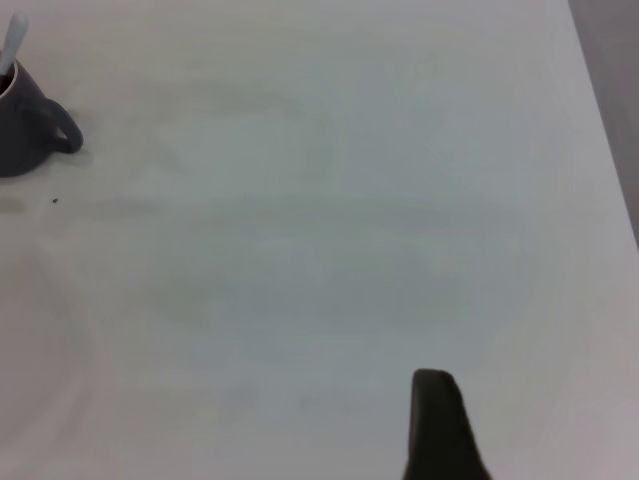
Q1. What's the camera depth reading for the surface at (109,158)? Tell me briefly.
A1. Somewhere near 23.0 inches.

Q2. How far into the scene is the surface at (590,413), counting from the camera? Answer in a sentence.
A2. Its depth is about 18.9 inches.

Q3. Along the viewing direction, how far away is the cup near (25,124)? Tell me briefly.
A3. Roughly 21.2 inches.

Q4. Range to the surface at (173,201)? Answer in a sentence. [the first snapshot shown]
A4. The depth is 22.2 inches.

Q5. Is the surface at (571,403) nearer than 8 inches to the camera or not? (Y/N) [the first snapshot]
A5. N

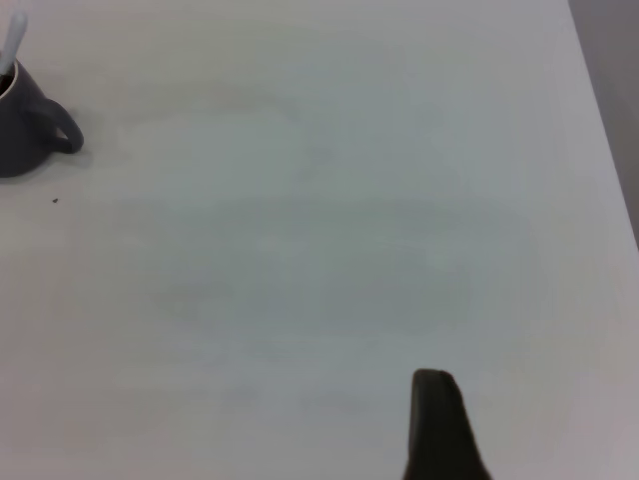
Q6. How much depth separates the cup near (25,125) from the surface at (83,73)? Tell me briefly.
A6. By about 3.8 inches.

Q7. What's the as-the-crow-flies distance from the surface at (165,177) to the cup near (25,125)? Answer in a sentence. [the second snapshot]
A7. That's roughly 4.9 inches.

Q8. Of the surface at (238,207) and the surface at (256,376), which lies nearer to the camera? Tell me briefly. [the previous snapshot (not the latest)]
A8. The surface at (256,376), by the look of it.

